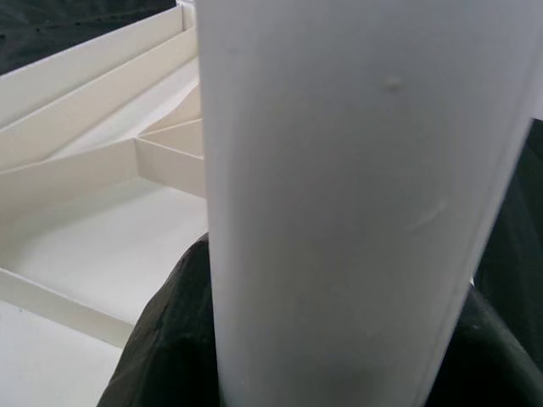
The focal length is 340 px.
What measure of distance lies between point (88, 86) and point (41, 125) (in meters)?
0.06

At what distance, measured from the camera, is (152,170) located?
0.24 m

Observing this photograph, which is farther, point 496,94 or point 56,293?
point 56,293

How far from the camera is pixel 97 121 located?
0.919 ft

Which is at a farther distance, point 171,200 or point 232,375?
point 171,200

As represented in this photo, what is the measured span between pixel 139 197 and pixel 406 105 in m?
0.21

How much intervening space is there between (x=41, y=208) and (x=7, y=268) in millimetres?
47

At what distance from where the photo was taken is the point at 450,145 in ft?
0.16

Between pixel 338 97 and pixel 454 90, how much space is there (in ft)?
0.05

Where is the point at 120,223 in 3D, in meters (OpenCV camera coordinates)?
(-0.094, 0.015, 0.213)

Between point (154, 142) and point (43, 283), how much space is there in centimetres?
12.2

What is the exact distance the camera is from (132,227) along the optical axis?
212 mm

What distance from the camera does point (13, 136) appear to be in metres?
0.23

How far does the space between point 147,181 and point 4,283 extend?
107mm

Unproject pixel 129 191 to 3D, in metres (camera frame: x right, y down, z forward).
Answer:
(-0.098, -0.006, 0.235)

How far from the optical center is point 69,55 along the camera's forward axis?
29.2 cm

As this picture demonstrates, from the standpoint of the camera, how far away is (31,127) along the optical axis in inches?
9.48

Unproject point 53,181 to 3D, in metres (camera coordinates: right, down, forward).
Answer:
(-0.137, -0.011, 0.213)

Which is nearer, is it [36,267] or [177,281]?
[177,281]

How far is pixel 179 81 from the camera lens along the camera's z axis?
1.157ft

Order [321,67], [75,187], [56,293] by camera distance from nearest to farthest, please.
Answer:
1. [321,67]
2. [56,293]
3. [75,187]

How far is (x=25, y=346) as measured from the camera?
0.15m

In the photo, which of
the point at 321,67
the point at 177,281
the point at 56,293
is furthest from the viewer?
the point at 56,293
